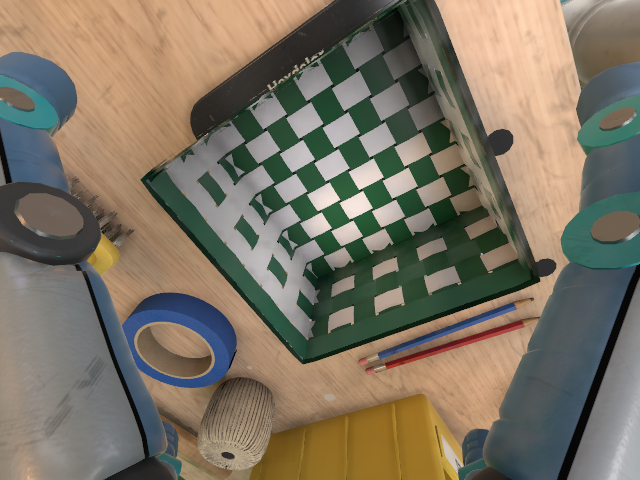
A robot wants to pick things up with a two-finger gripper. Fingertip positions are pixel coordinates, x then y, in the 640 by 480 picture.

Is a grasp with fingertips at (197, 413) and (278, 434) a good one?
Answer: Yes

